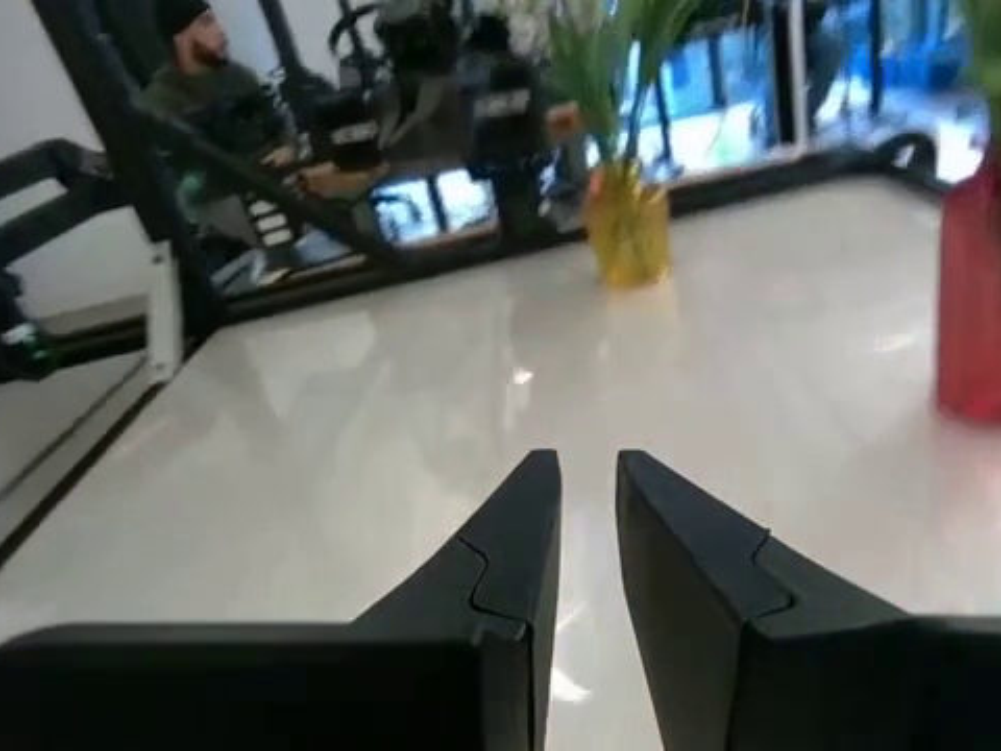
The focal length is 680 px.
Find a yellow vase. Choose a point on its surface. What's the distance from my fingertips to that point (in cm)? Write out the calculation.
Where the fingertips would meet: pixel (602, 484), depth ≈ 10.9 cm
Yellow vase: pixel (626, 211), depth ≈ 59.7 cm
Ahead = object depth - fingertip depth = 59.7 - 10.9 = 48.8 cm
Right of the fingertips ≈ 6.8 cm
Down from the fingertips ≈ -15.7 cm
Straight-line distance = sqrt(ahead^2 + right^2 + down^2) = sqrt(48.8^2 + 6.8^2 + (-15.7)^2) = 51.7 cm
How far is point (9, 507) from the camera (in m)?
0.523
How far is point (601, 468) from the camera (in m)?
0.398
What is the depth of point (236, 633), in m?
0.036
